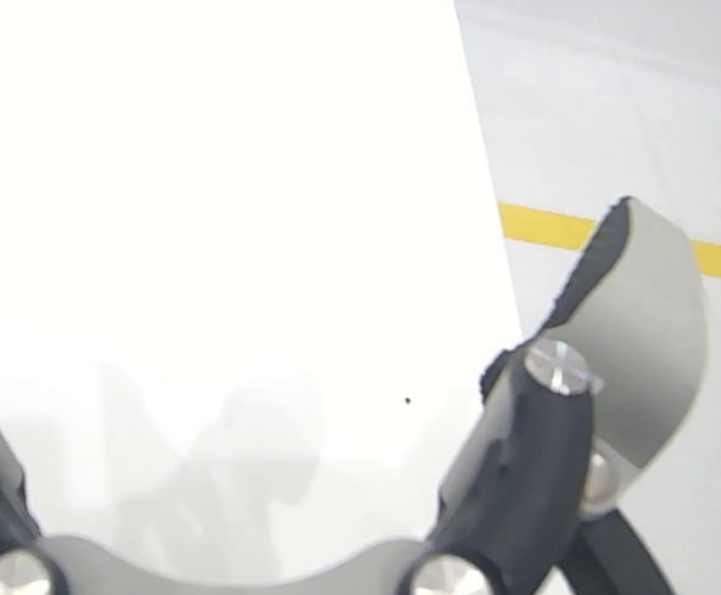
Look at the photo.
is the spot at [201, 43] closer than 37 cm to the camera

Yes

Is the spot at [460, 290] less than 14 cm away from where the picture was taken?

No

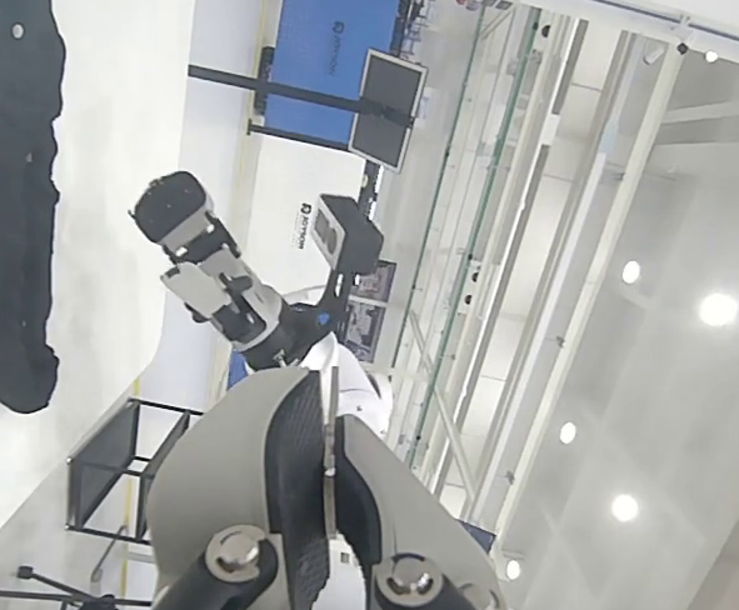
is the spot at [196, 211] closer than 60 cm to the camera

Yes

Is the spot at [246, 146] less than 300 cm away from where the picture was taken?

No

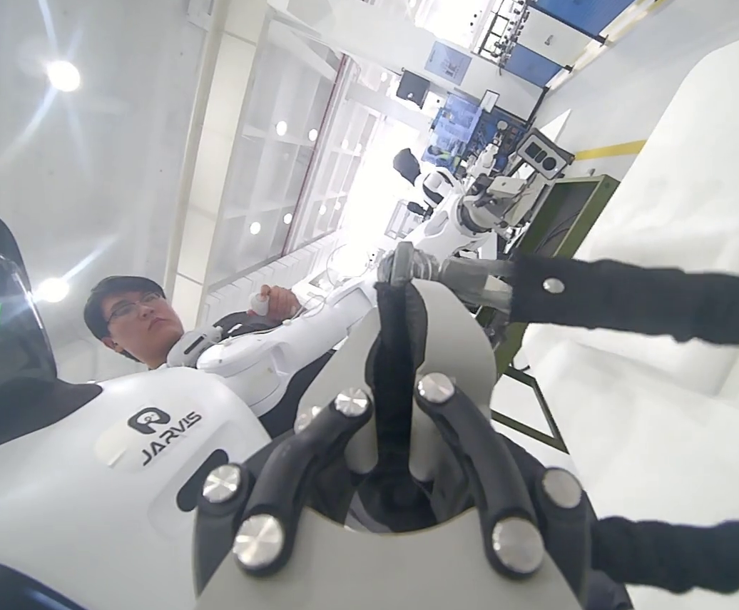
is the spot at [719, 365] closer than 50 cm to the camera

Yes

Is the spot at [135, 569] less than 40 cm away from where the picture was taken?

Yes

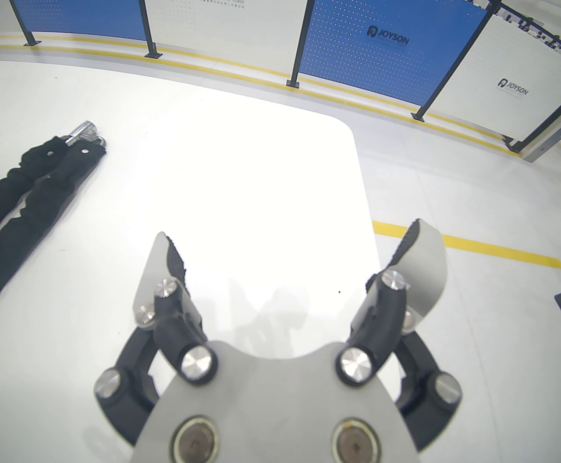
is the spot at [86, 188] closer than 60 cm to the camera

Yes

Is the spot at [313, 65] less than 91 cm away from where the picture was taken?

No

